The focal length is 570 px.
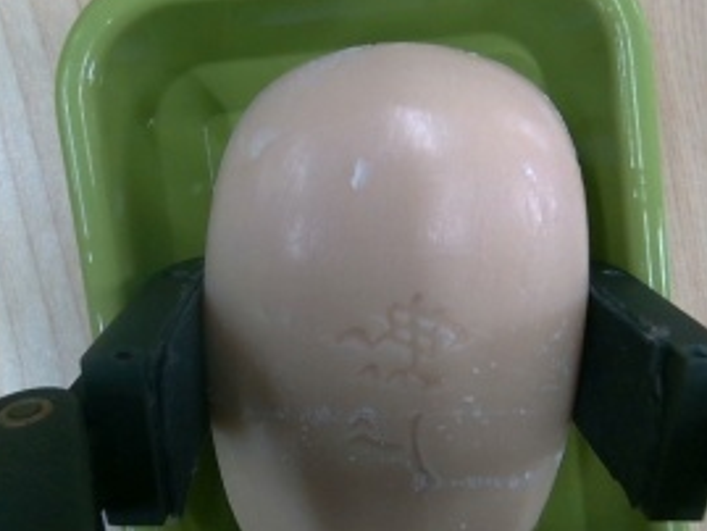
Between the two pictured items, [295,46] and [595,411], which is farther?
[295,46]

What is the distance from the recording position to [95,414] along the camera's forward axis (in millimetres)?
67

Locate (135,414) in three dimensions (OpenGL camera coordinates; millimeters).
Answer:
(-26, -18, -67)

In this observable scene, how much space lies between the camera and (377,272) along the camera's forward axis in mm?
73

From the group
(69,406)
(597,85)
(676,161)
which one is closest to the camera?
(69,406)

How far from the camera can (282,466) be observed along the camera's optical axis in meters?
0.082

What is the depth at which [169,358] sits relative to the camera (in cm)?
7.0

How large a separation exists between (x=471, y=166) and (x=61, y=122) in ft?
0.204

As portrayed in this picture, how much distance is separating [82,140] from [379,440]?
0.063 metres

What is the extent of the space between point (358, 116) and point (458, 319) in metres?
0.029

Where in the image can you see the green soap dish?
(93,109)

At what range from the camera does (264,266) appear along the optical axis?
75mm

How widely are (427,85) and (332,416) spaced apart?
4.6cm

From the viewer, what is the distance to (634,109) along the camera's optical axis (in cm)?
9.8

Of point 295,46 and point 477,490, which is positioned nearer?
point 477,490

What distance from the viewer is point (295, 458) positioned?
0.265 feet

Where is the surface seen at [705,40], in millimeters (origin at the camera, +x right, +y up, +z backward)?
(78, 50, -126)

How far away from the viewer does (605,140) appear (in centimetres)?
10.4
